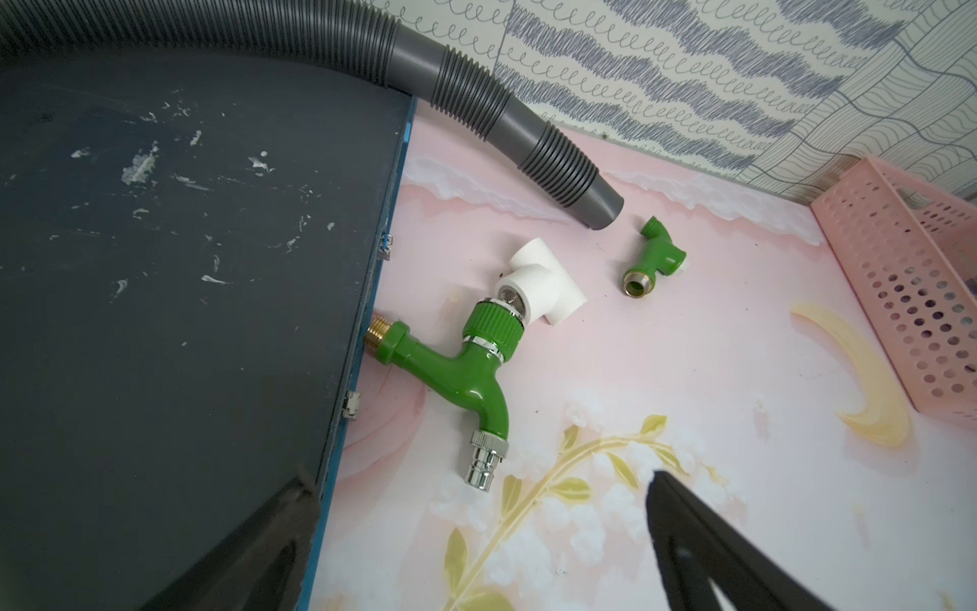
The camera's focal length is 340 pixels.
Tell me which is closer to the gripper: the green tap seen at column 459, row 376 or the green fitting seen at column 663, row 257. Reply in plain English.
Comparing distances from the fingertips to the green tap seen at column 459, row 376 and to the green fitting seen at column 663, row 257, the shorter one belongs to the green tap.
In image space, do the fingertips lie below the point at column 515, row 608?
No.
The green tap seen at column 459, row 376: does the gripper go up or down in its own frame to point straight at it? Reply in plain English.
In the end effector's frame, pointing straight at the green tap seen at column 459, row 376 requires the gripper to move down.
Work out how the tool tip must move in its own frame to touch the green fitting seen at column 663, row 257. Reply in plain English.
The hand-frame displacement from the fingertips to the green fitting seen at column 663, row 257 is 0.177 m to the right, 0.030 m down and 0.254 m forward.
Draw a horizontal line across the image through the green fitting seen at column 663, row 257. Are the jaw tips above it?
No.
